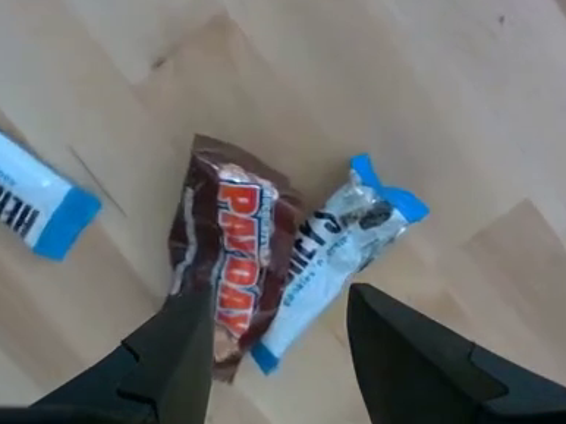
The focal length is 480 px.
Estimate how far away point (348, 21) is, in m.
0.166
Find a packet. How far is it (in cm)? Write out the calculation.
Pixel: (236, 222)
Edge pixels: (169, 246), (285, 277)
Apparent size = sqrt((285 - 169)**2 + (277 - 246)**2) = 120 px
Physical size ~ 4.3 cm
Depth = focal length * physical size / apparent size = 480 * 4.3 / 120 = 17.2 cm
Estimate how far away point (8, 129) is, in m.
0.185
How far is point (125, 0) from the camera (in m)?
0.172
